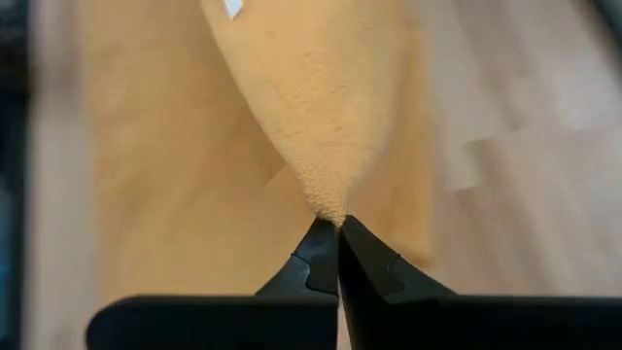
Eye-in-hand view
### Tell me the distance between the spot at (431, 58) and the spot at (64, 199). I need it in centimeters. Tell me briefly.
Just about 43.9 centimetres.

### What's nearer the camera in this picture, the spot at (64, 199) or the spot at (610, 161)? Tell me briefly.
It's the spot at (64, 199).

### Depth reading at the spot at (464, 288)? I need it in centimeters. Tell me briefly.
Maybe 32.2 centimetres.

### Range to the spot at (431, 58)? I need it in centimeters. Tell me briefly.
That's 40.3 centimetres.

